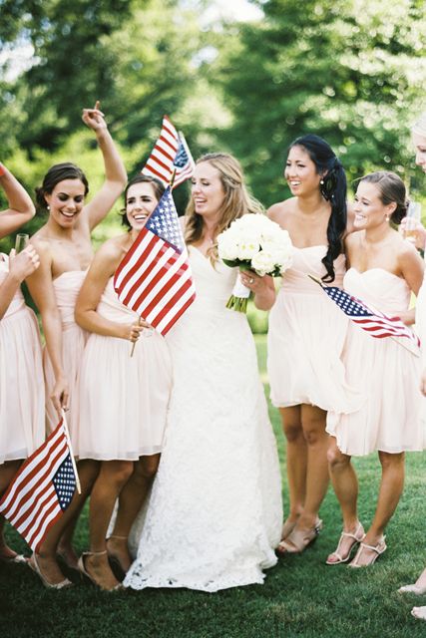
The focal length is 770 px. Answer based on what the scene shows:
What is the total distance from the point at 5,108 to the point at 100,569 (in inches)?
920

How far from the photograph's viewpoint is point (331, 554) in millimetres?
5195

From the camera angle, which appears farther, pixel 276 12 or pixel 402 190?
pixel 276 12

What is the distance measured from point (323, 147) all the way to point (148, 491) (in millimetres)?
2612

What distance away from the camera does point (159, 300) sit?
4520mm

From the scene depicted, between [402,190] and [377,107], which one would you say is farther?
[377,107]

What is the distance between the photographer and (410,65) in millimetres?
19375

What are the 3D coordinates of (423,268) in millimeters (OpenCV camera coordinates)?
(1321, -316, 4848)

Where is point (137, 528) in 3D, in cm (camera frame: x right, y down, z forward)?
(-50, 139, 510)

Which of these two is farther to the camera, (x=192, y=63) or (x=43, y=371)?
(x=192, y=63)

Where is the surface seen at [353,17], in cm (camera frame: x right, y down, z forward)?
(394, -846, 2164)

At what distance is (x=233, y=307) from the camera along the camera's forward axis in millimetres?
4914

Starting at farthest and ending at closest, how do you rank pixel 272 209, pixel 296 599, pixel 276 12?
pixel 276 12 > pixel 272 209 > pixel 296 599

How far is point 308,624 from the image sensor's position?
420 centimetres

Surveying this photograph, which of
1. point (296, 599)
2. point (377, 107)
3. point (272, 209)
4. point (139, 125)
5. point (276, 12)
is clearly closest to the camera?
point (296, 599)

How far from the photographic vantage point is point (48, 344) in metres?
4.73

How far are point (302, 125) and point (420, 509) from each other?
62.7 feet

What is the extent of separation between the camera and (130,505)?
502cm

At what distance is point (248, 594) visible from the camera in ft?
15.2

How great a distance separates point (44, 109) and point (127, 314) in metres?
23.2

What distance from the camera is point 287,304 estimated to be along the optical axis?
18.0ft

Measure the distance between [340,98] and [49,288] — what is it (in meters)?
19.3

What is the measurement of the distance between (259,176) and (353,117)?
4286mm
